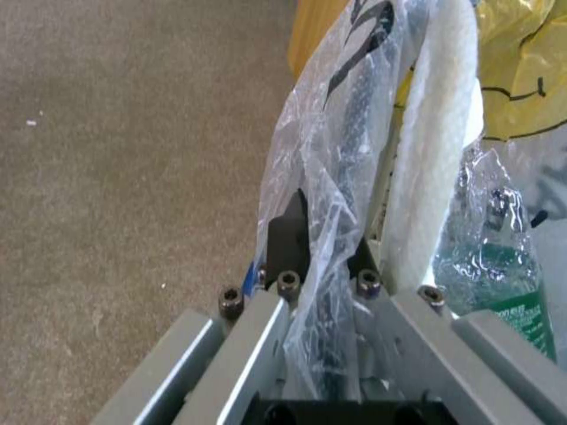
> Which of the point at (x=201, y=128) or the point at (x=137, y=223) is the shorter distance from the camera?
The point at (x=137, y=223).
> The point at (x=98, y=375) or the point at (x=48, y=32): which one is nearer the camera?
The point at (x=98, y=375).
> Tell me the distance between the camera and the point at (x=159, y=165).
46.2 cm.
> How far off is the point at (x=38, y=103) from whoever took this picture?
45.3 cm.
